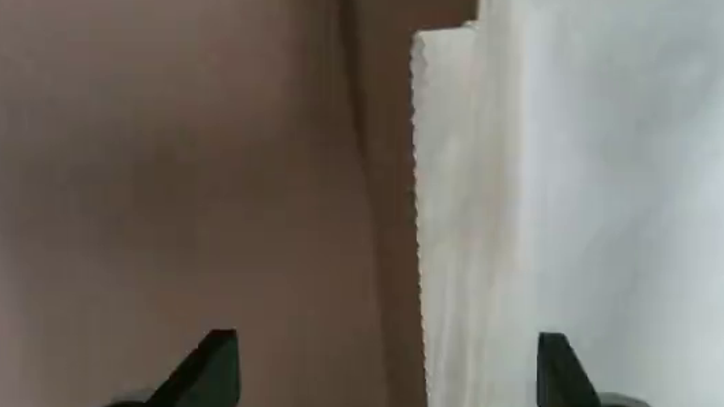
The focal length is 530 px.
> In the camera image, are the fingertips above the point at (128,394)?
Yes.
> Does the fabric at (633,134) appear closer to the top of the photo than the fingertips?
Yes.
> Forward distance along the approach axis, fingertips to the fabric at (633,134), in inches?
3.4 in.
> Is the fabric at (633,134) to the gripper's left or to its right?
Right.
